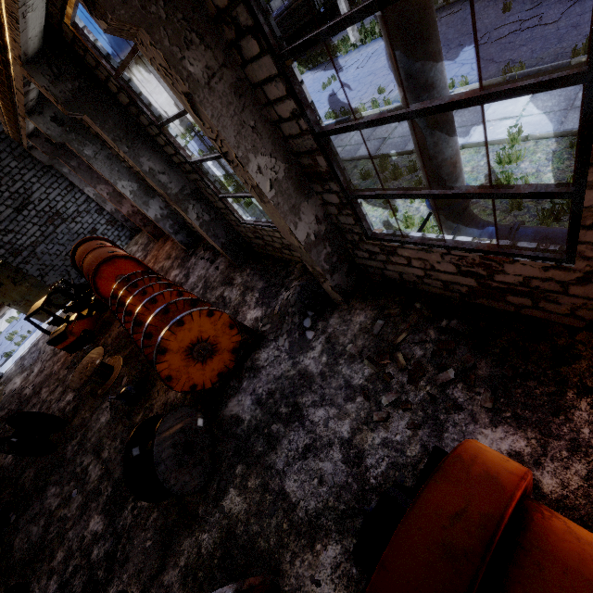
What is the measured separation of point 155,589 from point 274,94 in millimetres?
8208

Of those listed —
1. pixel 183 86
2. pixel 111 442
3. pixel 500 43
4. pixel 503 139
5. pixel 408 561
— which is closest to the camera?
pixel 408 561

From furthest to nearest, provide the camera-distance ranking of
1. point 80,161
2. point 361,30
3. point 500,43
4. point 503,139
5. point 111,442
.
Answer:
1. point 361,30
2. point 80,161
3. point 500,43
4. point 111,442
5. point 503,139

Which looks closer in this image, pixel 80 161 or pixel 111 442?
pixel 111 442

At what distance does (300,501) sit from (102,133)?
8.53 meters

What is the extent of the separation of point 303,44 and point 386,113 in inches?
44.8

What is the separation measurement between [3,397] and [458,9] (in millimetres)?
29399

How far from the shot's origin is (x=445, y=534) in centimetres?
199

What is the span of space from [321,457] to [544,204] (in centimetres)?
657

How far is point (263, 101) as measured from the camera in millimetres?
4109

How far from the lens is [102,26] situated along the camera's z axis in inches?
124

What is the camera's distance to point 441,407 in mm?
4516

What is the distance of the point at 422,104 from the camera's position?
2994 millimetres

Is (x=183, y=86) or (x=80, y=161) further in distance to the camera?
(x=80, y=161)

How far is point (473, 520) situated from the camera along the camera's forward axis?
2.02m

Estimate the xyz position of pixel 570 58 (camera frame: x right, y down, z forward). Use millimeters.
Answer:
(7496, -6506, 8117)

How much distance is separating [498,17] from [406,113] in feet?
46.5

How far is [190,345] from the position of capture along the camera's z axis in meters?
6.28

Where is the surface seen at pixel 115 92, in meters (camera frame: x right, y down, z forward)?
(-3.96, -4.47, 6.49)

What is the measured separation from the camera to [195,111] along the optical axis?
382 cm

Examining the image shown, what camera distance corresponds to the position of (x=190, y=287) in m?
11.1

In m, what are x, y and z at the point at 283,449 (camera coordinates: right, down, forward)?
(-0.25, 2.83, 5.46)

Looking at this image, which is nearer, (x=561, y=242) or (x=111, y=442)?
(x=561, y=242)
